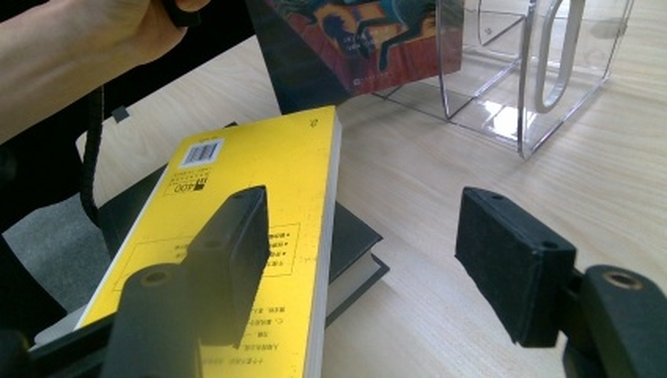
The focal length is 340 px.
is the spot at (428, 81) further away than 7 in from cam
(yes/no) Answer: Yes.
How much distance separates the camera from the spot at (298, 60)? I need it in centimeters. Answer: Approximately 28.1 cm.
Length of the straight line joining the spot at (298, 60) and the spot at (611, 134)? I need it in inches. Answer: Approximately 9.8 in.
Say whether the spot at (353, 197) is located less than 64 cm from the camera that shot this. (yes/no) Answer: Yes.
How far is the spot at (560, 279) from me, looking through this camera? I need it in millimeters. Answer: Approximately 69 mm.
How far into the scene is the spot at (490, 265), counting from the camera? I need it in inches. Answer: Approximately 3.4 in.
